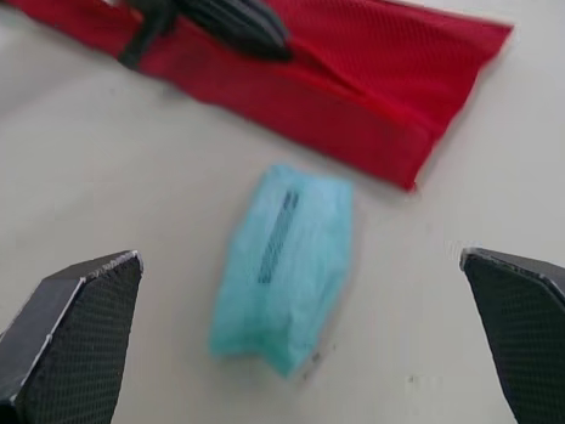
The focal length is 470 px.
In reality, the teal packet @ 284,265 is 5.1 centimeters wide.
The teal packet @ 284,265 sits 18.9 centimeters from the camera.
